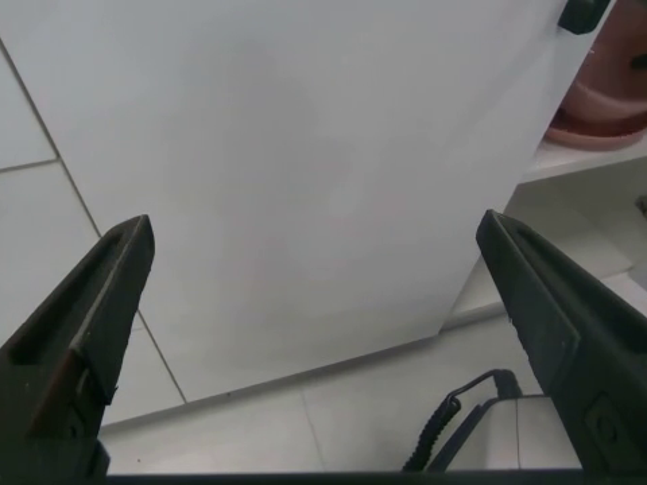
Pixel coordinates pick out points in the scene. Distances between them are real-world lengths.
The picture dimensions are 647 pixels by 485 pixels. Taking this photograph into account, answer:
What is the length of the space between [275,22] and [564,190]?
78.0 centimetres

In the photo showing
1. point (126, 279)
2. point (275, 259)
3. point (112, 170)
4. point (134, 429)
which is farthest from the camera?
point (134, 429)

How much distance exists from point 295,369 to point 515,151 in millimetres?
396

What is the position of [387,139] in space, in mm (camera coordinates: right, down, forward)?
(47, -78, 342)

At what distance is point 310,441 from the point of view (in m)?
0.675

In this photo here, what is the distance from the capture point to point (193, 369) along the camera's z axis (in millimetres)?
520

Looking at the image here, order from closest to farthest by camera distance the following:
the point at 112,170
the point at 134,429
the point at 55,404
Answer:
the point at 55,404
the point at 112,170
the point at 134,429

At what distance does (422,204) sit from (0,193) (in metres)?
0.337

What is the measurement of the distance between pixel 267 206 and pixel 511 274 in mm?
258

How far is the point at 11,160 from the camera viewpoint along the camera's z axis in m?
0.247

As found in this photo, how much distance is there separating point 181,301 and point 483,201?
1.024ft

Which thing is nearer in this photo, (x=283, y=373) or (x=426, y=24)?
(x=426, y=24)

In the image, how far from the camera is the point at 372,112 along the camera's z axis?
0.317 metres

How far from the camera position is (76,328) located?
8.0 cm

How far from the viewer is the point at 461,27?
29.0 cm

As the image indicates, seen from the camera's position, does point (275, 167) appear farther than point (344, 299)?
No

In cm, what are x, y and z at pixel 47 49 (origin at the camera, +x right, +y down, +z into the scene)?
(-13.9, -9.8, 21.0)

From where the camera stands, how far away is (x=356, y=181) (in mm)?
365

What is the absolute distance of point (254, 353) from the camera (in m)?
0.541

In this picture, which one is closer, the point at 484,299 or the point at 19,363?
the point at 19,363

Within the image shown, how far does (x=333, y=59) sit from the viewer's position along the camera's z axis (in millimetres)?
274

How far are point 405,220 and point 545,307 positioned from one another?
33.6cm

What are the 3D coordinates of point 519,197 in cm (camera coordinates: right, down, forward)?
(36.4, -8.4, 85.8)
